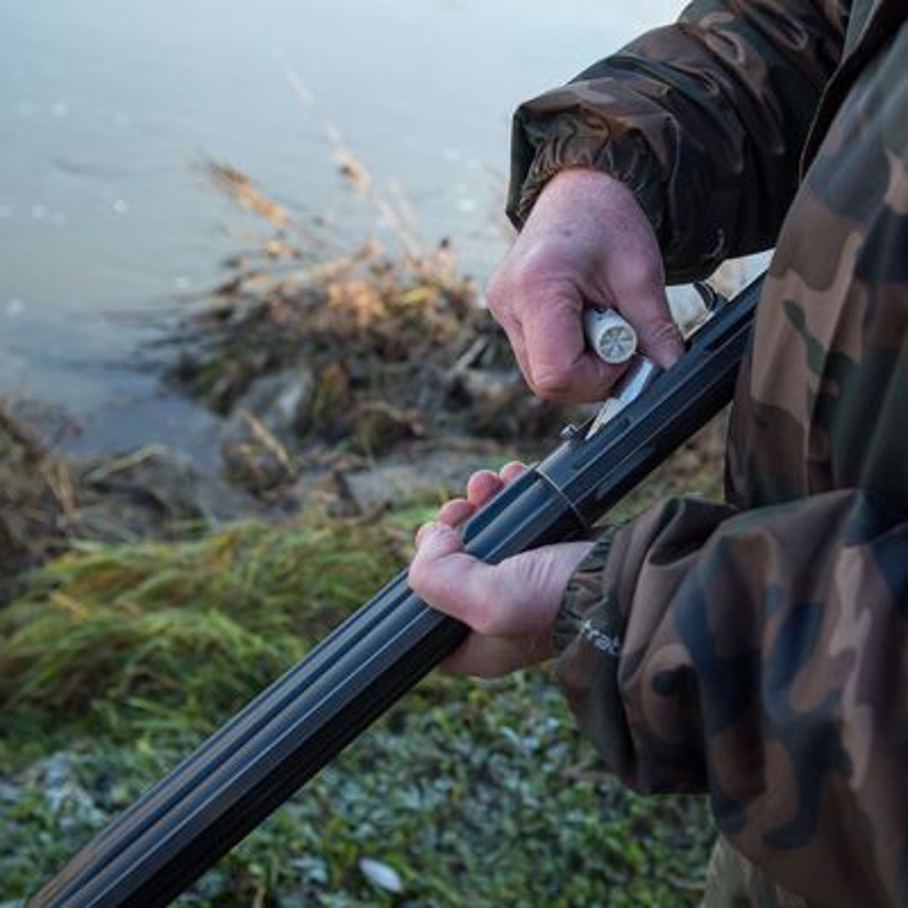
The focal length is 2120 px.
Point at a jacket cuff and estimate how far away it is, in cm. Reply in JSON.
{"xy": [589, 157], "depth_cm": 124.6}
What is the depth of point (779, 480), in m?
1.062
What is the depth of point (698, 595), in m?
0.974
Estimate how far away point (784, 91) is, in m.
1.239
